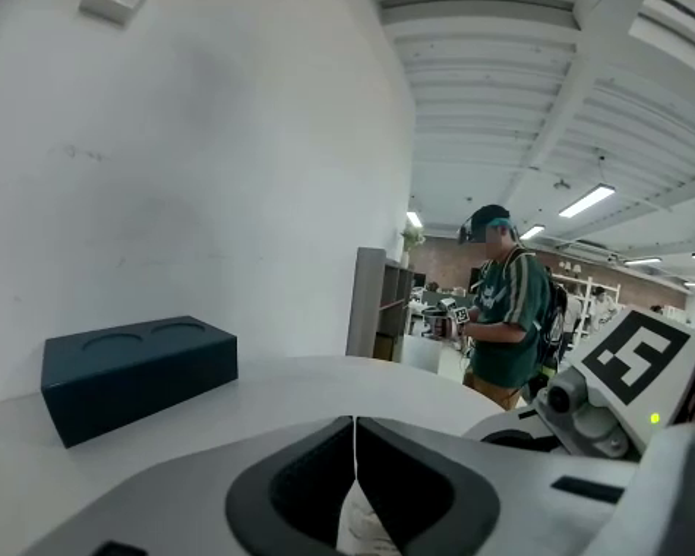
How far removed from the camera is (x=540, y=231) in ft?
12.693

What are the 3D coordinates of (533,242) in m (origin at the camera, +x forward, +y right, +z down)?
(4.111, 4.153, -0.943)

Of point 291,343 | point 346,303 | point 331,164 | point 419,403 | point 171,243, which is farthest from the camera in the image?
point 346,303

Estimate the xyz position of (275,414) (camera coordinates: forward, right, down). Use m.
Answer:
(0.227, -0.088, 0.161)

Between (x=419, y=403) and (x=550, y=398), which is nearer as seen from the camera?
(x=550, y=398)

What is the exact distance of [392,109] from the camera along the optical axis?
1.239 m

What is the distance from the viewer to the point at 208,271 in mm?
385

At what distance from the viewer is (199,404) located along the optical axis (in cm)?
21.5

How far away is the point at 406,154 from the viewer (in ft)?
5.350

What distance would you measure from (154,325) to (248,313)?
219 millimetres

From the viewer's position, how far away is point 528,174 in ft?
8.245

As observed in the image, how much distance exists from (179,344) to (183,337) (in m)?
0.028

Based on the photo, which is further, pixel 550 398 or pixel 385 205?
pixel 385 205

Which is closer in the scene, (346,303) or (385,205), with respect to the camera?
(346,303)

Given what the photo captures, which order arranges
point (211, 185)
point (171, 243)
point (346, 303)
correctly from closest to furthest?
point (171, 243) → point (211, 185) → point (346, 303)

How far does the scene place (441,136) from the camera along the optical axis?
2412 mm

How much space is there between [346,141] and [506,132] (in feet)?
7.986

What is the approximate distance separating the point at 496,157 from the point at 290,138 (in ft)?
10.405

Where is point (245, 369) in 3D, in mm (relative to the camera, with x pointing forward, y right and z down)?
(322, -169, 145)

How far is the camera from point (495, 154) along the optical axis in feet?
8.012

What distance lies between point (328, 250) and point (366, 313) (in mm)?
360

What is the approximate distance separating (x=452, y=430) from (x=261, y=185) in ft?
1.893

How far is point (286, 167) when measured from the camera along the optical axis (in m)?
0.536
